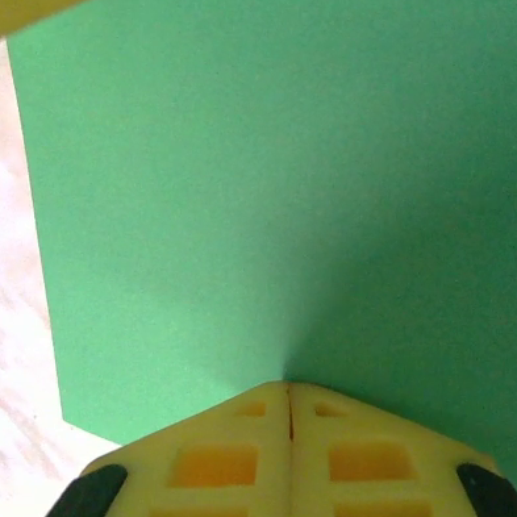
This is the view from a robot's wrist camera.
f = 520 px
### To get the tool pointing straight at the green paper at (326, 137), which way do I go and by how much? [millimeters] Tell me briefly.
Shift 5 mm to the right and 51 mm up.

